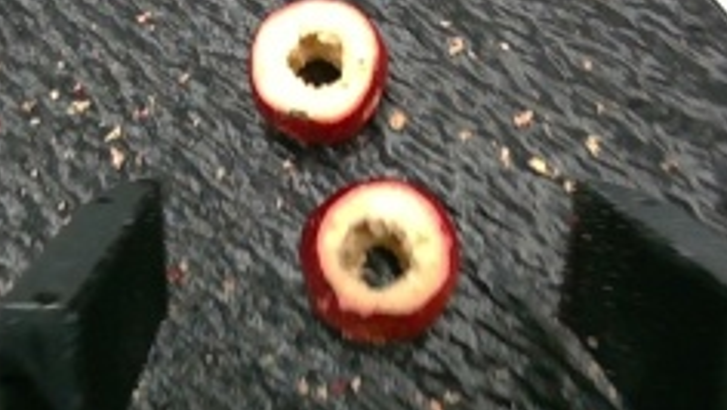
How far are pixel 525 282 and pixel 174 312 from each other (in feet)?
0.24

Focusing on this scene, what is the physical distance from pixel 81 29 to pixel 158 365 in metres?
0.08

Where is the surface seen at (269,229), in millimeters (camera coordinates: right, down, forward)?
(-21, 5, 147)

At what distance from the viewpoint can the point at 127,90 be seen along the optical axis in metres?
0.15

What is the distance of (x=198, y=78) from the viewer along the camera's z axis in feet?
0.50

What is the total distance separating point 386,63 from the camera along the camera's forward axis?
0.15 metres

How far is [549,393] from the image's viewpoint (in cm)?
13.7

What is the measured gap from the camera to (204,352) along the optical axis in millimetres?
142

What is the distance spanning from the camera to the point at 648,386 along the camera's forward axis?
88mm

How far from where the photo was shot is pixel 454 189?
0.15m

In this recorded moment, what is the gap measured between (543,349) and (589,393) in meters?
0.01

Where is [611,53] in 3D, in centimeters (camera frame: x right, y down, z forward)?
(5.2, -3.2, 14.4)

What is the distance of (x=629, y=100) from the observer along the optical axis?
14.3cm

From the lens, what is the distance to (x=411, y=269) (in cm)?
12.6

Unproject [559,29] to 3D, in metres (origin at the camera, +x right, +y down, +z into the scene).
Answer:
(0.042, -0.038, 0.146)

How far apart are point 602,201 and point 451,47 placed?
65 millimetres

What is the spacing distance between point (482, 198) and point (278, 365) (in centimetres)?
5.5

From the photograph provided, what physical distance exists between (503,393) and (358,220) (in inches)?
1.80
